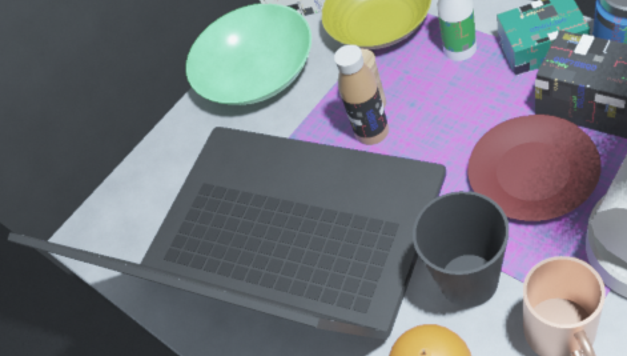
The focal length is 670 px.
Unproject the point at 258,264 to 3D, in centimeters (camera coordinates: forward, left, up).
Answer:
(76.2, 6.2, -9.9)

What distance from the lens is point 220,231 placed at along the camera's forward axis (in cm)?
80.5

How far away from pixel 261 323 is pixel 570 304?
32.8cm

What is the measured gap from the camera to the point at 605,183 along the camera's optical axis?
0.715 meters

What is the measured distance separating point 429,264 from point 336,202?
0.204 meters

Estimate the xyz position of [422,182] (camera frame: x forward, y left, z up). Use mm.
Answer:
(766, -125, -5)

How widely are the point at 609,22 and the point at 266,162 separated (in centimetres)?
42.5

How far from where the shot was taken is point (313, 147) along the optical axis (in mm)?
838

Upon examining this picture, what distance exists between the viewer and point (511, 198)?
0.730 m

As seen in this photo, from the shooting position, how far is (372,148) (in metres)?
0.828

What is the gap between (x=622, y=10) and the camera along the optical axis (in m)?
0.710

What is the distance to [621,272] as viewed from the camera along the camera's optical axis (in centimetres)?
62.0

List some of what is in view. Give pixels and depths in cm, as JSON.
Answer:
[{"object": "bowl", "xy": [377, 7], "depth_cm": 95.9}, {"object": "mug", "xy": [563, 302], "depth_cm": 65.0}]

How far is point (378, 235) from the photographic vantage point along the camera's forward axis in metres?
0.742
